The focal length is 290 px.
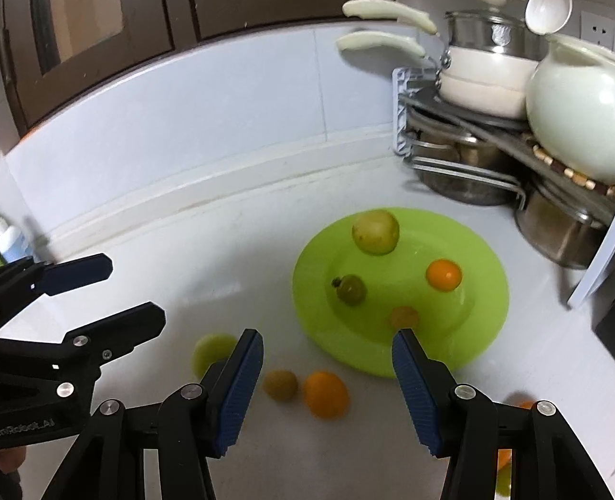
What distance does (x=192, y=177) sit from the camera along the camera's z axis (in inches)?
17.84

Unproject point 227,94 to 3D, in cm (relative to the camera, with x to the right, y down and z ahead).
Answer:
(-12.5, -23.5, 39.2)

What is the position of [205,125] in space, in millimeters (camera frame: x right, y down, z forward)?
(-163, -194, 413)

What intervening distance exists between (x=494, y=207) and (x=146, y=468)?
0.525 m

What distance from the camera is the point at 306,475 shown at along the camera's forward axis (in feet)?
0.561

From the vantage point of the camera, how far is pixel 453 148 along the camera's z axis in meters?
0.330

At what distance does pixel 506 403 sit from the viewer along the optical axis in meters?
0.178

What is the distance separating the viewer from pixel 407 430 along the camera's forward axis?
18.5 centimetres

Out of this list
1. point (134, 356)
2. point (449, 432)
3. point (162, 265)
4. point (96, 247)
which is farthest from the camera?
point (96, 247)

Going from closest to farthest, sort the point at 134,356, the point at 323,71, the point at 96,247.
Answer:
1. the point at 134,356
2. the point at 323,71
3. the point at 96,247

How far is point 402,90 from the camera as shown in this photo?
41.4 cm

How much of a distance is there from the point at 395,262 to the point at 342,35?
1.169 ft

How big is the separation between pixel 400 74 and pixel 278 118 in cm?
21.1

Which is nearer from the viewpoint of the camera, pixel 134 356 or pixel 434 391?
pixel 434 391

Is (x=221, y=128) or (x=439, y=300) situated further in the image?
(x=221, y=128)

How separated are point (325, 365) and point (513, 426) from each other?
196 mm

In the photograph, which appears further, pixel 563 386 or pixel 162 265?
pixel 162 265

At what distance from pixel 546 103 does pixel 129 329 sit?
351 millimetres

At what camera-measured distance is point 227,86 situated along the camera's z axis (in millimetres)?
383

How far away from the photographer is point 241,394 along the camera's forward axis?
87 mm

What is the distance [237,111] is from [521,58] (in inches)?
16.27

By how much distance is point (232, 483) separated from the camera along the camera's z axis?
170 millimetres

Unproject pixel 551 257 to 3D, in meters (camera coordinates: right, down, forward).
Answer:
(0.300, 0.007, 0.271)
